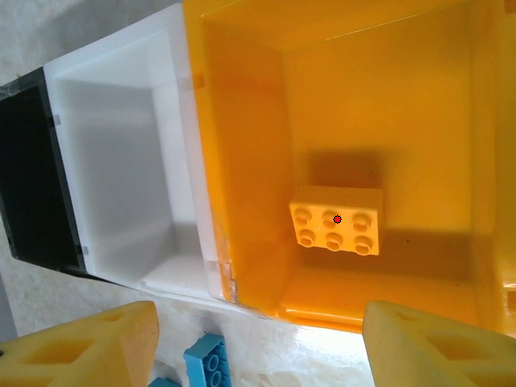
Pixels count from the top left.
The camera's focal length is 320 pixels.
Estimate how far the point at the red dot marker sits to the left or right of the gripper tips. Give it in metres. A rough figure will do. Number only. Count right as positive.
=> 0.04
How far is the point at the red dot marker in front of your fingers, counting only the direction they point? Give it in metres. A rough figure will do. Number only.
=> 0.08
